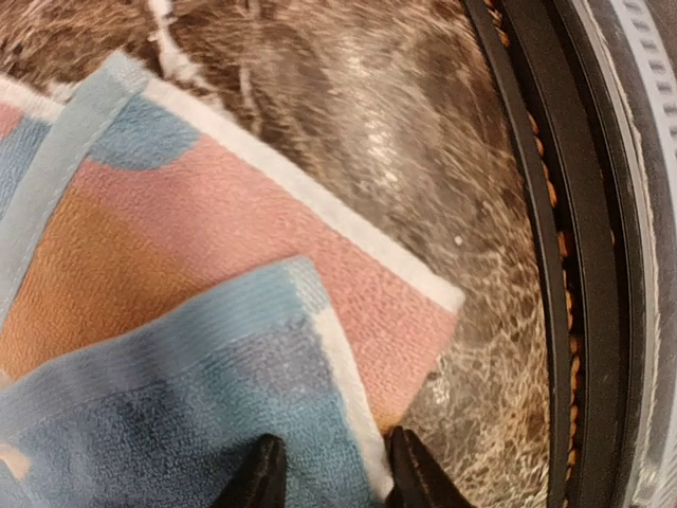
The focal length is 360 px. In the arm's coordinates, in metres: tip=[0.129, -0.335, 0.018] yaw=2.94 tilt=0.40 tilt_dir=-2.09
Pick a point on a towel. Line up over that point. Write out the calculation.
Towel: pixel (142, 201)
Spot straight below the gripper: (338, 447)
Error right in the picture ≈ -0.049 m
Error up in the picture ≈ 0.069 m
Picture right, in the arm's axes = (cos(yaw), sin(yaw)) = (cos(2.94), sin(2.94)) = (-0.980, 0.200)
Picture up, in the arm's axes = (-sin(yaw), cos(yaw)) = (-0.200, -0.980)
Move = error right * picture right + error up * picture up = -0.049 * (-0.980, 0.200) + 0.069 * (-0.200, -0.980) = (0.034, -0.077) m
Goal = tip + move = (0.129, -0.335) + (0.034, -0.077) = (0.163, -0.412) m
Length of the move = sqrt(0.034^2 + (-0.077)^2) = 0.084 m
Already lined up (within 0.02 m)? 0.084 >= 0.02, so no
